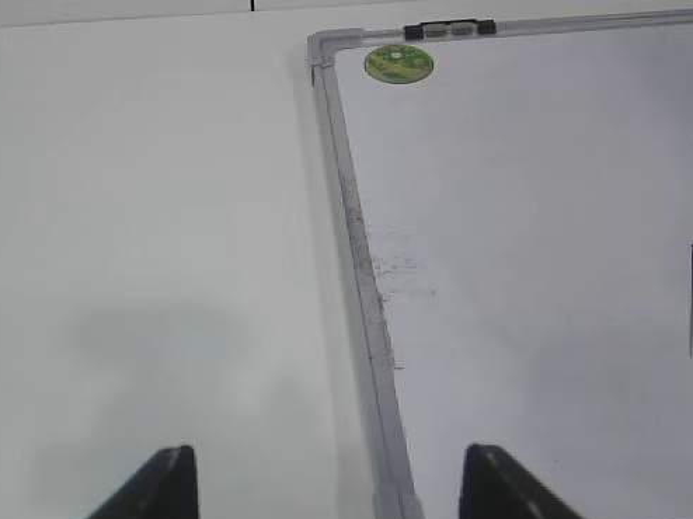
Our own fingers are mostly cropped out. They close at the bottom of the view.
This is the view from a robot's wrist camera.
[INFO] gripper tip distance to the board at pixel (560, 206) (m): 0.36
